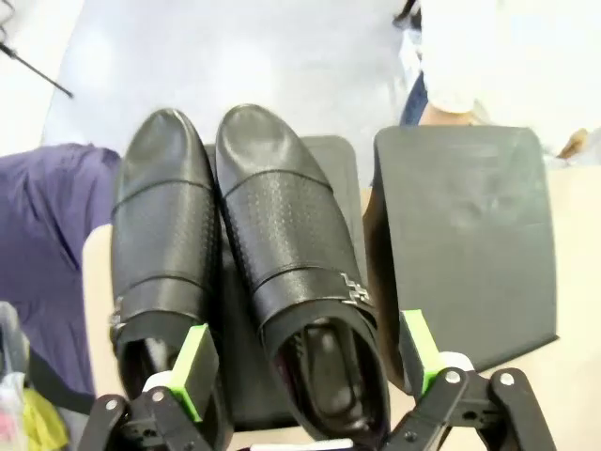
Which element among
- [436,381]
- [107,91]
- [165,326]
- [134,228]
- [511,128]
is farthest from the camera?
[107,91]

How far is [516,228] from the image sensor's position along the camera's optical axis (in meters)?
0.31

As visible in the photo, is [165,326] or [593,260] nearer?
[165,326]

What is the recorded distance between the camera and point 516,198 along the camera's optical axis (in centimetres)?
30.9

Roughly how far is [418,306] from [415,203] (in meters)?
0.09

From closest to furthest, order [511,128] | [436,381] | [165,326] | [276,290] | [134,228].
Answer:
[436,381] → [165,326] → [276,290] → [134,228] → [511,128]

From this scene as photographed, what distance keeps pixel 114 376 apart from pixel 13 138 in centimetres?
182.0

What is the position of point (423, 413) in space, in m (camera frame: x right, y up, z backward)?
(0.034, -0.050, -0.081)

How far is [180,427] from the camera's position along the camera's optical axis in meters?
0.08

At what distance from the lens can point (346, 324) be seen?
0.20m

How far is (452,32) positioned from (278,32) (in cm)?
153.6

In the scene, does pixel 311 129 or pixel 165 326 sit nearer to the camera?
pixel 165 326

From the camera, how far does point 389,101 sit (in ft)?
5.07

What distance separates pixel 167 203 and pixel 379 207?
178mm

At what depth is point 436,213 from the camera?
296 millimetres

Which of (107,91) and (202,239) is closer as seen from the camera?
(202,239)

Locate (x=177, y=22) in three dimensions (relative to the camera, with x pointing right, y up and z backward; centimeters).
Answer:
(-71.4, 120.1, -161.5)

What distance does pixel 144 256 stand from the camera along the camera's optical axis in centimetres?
20.5

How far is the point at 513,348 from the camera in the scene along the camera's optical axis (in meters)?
0.30

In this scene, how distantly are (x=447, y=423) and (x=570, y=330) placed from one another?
0.48m

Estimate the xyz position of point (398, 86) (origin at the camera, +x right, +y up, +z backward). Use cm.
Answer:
(49.3, 73.0, -157.7)

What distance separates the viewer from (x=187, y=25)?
1.61 m

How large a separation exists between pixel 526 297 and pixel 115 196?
0.41 m
